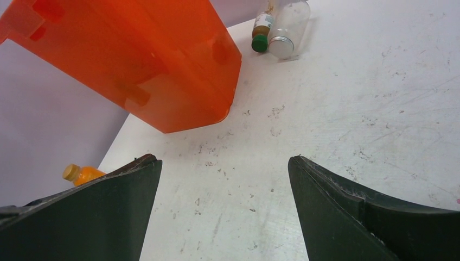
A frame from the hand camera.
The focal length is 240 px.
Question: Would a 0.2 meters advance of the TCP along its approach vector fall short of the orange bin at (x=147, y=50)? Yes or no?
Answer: yes

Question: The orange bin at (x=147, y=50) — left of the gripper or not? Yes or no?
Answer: yes

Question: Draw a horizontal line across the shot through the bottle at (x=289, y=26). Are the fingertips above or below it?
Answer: In the shot, the fingertips are below the bottle at (x=289, y=26).

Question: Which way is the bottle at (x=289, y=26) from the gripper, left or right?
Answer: Going by the photo, right.

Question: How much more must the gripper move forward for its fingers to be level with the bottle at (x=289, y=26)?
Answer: Approx. 40.7 centimeters.

